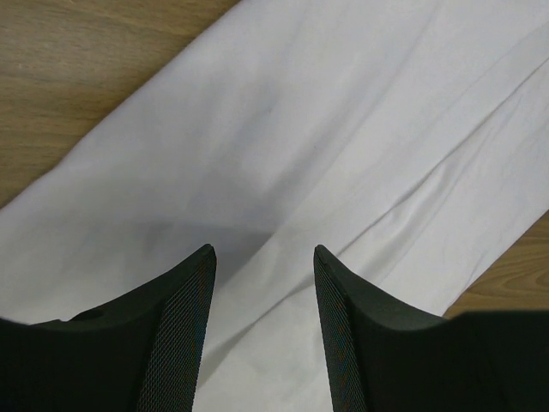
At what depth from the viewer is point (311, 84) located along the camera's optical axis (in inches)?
6.45

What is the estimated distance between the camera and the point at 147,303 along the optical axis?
8.4 cm

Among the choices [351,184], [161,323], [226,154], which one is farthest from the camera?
[351,184]

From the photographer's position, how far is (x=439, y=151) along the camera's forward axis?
0.202 meters

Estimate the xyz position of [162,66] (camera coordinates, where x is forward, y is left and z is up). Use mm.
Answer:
(140, 48, 60)

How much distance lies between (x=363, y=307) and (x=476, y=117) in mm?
181

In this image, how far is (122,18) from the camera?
0.129 m

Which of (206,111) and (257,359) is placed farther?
(257,359)

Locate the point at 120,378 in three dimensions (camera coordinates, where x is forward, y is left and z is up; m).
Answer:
(0.060, 0.028, -0.031)

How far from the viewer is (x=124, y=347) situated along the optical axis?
62 millimetres

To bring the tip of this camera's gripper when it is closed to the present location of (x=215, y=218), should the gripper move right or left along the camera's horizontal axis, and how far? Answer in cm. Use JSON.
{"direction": "left", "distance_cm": 2.4}

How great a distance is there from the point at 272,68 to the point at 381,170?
83 millimetres

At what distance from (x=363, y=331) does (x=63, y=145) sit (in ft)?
0.440

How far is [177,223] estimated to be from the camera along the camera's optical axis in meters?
0.159

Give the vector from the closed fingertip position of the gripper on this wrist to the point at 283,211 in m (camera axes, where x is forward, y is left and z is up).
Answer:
(0.028, -0.010, 0.018)

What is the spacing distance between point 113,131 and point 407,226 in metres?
0.174

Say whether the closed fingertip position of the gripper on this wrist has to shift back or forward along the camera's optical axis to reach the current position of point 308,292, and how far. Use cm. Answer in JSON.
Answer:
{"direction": "forward", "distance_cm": 4.9}

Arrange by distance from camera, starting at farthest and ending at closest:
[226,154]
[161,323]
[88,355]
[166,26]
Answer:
1. [226,154]
2. [166,26]
3. [161,323]
4. [88,355]

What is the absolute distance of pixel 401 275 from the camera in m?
0.223

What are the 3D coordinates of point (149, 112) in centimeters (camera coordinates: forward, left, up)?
(14.1, 5.4, 4.1)

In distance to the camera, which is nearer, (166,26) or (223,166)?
(166,26)

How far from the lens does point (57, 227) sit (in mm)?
140

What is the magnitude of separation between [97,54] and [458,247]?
24.4 cm

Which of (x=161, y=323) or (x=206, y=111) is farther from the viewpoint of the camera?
(x=206, y=111)

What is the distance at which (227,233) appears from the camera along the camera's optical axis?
6.69 inches

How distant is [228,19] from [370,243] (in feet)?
0.468

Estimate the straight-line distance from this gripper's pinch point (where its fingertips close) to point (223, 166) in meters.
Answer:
0.045
